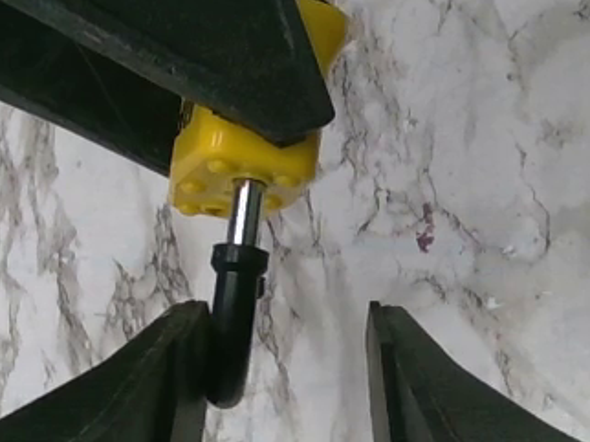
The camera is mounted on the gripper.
Input: Please report the distance between the lens and pixel (574, 213).
1: 333 mm
2: 519 mm
Output: 1
Input: So how far away from us is pixel (442, 123) in this picture?
1: 367 mm
2: 622 mm
Output: 1
Input: Report the depth value at pixel (583, 439).
1: 552 mm
2: 324 mm
3: 191 mm
4: 112 mm
Output: 2
Input: Give me the range from the camera to pixel (142, 384).
1: 99 mm
2: 197 mm
3: 139 mm
4: 70 mm
Output: 1
